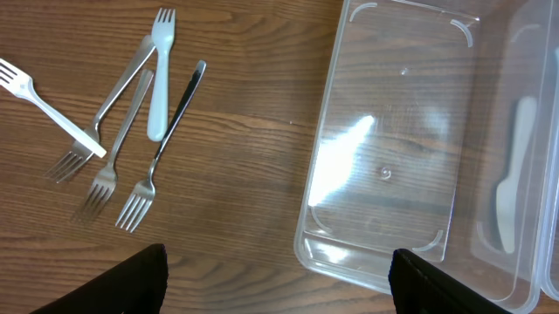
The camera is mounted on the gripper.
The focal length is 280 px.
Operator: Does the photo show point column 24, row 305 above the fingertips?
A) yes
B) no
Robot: B
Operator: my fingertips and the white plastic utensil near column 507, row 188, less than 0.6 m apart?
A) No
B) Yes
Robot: B
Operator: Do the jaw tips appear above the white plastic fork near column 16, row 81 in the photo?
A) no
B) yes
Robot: A
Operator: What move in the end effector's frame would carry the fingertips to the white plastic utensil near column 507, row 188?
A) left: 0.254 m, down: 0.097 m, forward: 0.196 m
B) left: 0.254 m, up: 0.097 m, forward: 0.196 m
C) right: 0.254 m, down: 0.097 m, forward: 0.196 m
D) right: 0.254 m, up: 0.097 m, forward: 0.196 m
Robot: C
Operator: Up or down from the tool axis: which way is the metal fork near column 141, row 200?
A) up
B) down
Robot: B
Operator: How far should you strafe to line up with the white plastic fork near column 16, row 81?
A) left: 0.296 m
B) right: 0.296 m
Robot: A
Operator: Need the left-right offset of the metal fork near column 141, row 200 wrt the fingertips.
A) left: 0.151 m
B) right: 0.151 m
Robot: A
